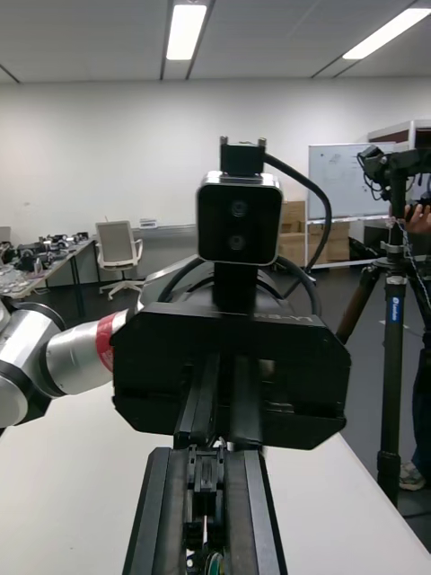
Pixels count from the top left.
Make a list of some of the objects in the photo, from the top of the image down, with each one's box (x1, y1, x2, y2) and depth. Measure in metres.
- fluorescent ceiling light: [166, 4, 207, 60], 3.291 m
- fluorescent ceiling light: [343, 9, 431, 59], 3.600 m
- whiteboard: [308, 143, 394, 219], 4.455 m
- black tripod: [337, 148, 431, 506], 0.849 m
- cardboard box: [282, 200, 305, 225], 5.164 m
- white office chair: [96, 221, 144, 300], 4.426 m
- cardboard box: [281, 221, 304, 234], 5.198 m
- cardboard box: [308, 222, 350, 240], 5.050 m
- cardboard box: [278, 233, 305, 266], 5.065 m
- cluttered desk: [0, 233, 100, 317], 2.761 m
- cardboard box: [325, 237, 350, 261], 5.110 m

